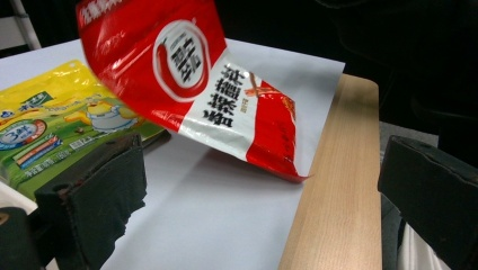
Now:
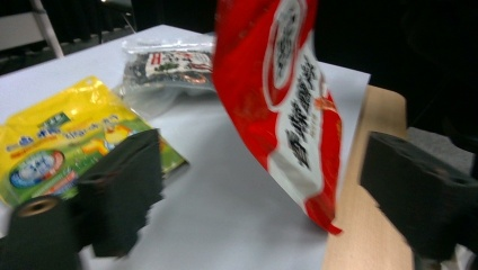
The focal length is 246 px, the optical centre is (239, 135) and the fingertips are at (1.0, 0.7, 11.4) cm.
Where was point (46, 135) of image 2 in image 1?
[28, 109]
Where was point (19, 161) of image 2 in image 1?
[1, 129]
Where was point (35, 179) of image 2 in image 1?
[17, 143]
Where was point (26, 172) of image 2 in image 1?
[8, 138]
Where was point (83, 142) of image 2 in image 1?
[66, 113]
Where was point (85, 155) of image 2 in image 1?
[67, 124]
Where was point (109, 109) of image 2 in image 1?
[93, 89]
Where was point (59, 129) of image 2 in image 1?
[41, 105]
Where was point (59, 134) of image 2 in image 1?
[41, 108]
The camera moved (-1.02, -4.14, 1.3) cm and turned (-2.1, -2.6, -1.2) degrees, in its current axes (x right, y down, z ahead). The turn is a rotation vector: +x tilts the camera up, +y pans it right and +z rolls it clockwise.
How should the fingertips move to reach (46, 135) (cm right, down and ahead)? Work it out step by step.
In image 1: (28, 109)
Lens distortion: small
Without the rotation = (28, 109) rotated by (2.1, 2.6, 1.2) degrees = (46, 97)
Parallax in y = 97 - 135 = -38 px
Pixels from centre = 97 - 135 = -38 px
Depth = (focal length × move down - pixels from centre × move ahead) / parallax = (246 × (-4.14) - (-38) × 1.3) / (-38) = (-1018.44 - (-49.4)) / (-38) = -969.04 / (-38) = 25.5 cm
Right of the camera ≈ -20.2 cm
Down from the camera ≈ 0.0 cm
From the fingertips = (right, down, depth) - fingertips = (-20.2, 0.0, 25.5) - (1.0, 0.7, 11.4) = (-21.2, -0.7, 14.1) cm
Between the fingers? no
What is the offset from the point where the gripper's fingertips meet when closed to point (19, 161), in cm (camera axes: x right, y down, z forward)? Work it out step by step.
In image 1: (1, 129)
Lens distortion: small
Without the rotation = (1, 129) rotated by (2.1, 2.6, 1.2) degrees = (22, 116)
Parallax in y = 116 - 161 = -45 px
Pixels from centre = 116 - 135 = -19 px
Depth = (focal length × move down - pixels from centre × move ahead) / parallax = (246 × (-4.14) - (-19) × 1.3) / (-45) = (-1018.44 - (-24.7)) / (-45) = -993.74 / (-45) = 22.1 cm
Right of the camera ≈ -20.0 cm
Down from the camera ≈ 2.4 cm
From the fingertips = (right, down, depth) - fingertips = (-20.0, 2.4, 22.1) - (1.0, 0.7, 11.4) = (-21.0, 1.7, 10.7) cm
Between the fingers? no
